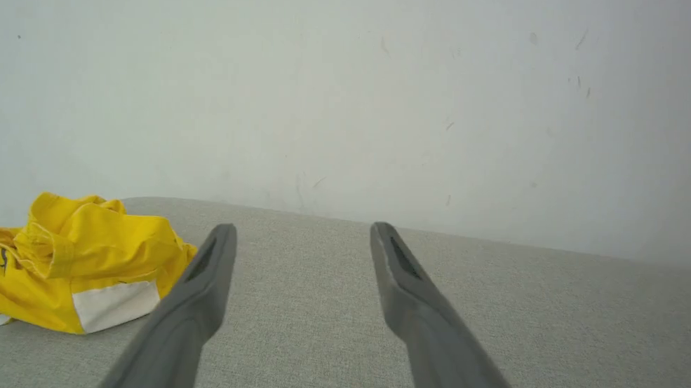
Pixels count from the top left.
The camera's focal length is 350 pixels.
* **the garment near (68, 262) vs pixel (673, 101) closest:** the garment near (68, 262)
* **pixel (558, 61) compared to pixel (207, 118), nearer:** pixel (558, 61)
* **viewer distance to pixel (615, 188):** 0.57 metres
